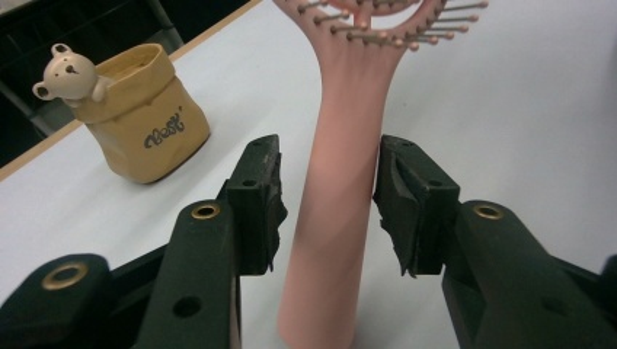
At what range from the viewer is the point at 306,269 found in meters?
0.10

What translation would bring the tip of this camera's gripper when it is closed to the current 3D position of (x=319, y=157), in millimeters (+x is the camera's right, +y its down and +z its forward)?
(-1, -1, -9)

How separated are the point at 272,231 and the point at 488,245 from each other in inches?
2.10

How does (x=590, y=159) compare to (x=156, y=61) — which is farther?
(x=156, y=61)

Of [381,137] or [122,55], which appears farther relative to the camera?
[122,55]

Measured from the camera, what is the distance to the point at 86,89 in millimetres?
191

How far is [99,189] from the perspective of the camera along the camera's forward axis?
0.27 m

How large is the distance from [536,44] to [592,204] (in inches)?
6.10

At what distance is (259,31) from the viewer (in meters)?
0.43

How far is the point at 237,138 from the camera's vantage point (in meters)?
0.26

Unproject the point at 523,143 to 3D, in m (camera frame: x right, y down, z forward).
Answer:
(0.122, -0.018, 0.178)

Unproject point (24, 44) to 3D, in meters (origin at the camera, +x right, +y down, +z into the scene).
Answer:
(-1.163, -0.534, 1.284)

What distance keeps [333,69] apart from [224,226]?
0.179 ft

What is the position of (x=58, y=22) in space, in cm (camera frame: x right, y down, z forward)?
(-110.1, -67.2, 138.2)

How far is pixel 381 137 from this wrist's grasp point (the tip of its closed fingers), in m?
0.02

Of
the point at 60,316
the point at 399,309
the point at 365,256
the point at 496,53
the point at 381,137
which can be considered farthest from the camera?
the point at 496,53

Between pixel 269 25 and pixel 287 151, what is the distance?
277 mm

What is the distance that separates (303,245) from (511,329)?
62 mm

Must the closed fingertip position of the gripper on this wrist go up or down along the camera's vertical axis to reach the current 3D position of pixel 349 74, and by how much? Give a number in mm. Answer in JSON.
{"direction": "up", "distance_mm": 25}

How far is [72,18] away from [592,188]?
189.4 cm

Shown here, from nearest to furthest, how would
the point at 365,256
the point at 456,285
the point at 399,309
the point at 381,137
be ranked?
1. the point at 456,285
2. the point at 381,137
3. the point at 399,309
4. the point at 365,256

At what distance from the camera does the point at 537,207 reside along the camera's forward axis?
0.492 ft

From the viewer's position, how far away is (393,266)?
0.15 m

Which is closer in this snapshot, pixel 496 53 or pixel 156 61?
pixel 156 61

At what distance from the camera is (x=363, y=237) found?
102mm

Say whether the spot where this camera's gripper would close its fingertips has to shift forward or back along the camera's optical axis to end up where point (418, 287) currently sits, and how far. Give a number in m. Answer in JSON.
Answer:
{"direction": "forward", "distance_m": 0.032}

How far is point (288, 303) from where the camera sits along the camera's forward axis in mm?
105
